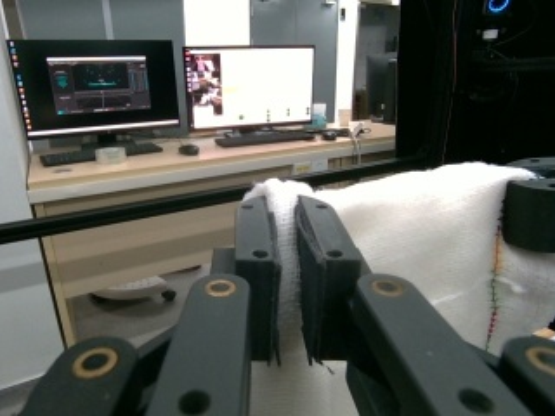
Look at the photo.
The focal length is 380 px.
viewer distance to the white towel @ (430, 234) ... 0.12 m
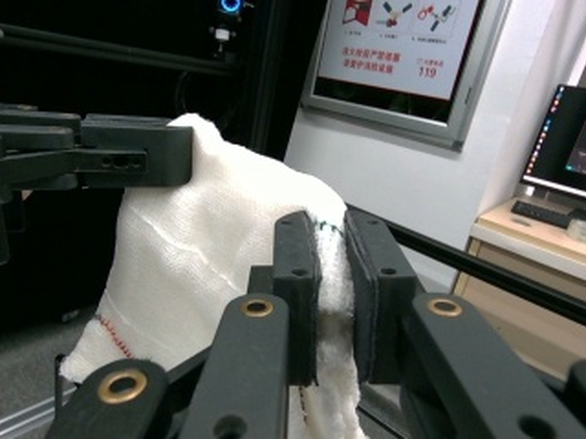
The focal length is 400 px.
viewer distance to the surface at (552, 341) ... 1.13 m
